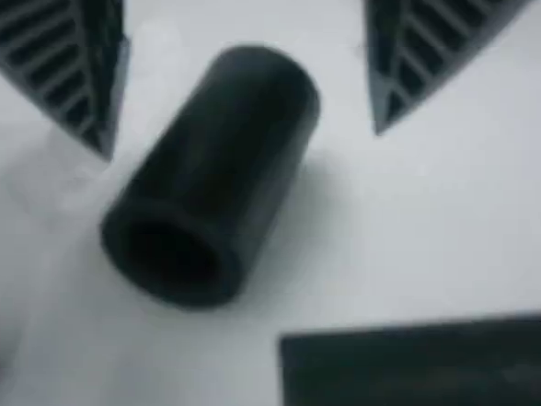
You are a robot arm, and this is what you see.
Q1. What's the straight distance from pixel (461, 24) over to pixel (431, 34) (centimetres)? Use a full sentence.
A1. The vector from pixel (461, 24) to pixel (431, 34) has a length of 0.5 centimeters.

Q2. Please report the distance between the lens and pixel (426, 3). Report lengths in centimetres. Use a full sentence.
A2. Pixel (426, 3) has a depth from the camera of 6.3 centimeters.

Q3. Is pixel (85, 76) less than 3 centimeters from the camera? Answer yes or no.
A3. no

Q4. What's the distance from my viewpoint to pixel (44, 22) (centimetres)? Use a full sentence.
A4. The estimated depth of pixel (44, 22) from the camera is 6.9 centimeters.

